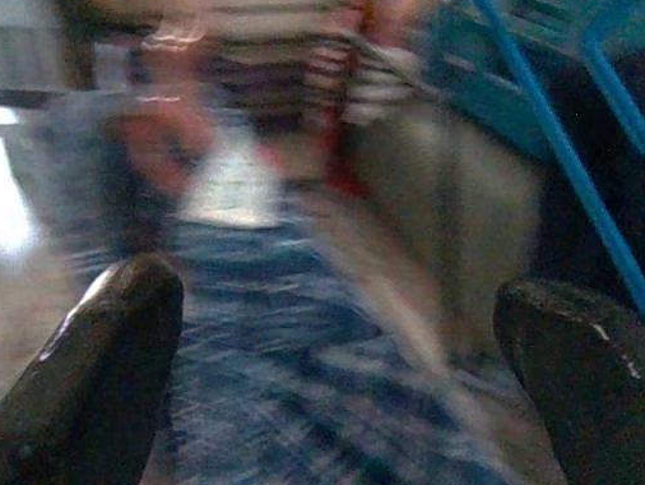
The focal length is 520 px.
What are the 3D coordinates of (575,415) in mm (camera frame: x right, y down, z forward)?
(38, 26, 76)

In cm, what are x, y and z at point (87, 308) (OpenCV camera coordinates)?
(-3.4, 1.0, 7.3)

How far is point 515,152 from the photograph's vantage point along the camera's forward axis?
0.850m

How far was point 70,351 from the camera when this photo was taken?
0.214ft

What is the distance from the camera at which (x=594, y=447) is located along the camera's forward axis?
0.235 feet

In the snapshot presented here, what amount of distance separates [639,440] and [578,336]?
0.057 feet

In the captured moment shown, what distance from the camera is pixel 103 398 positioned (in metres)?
0.066

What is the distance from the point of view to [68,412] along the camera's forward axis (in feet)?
0.193

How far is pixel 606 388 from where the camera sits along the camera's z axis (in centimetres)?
7.0

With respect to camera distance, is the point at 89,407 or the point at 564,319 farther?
the point at 564,319

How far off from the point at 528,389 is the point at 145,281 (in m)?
0.068

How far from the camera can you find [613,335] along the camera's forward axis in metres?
0.072

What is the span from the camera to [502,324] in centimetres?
10.1

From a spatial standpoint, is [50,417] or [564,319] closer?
[50,417]

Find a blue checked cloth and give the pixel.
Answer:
[323,434]
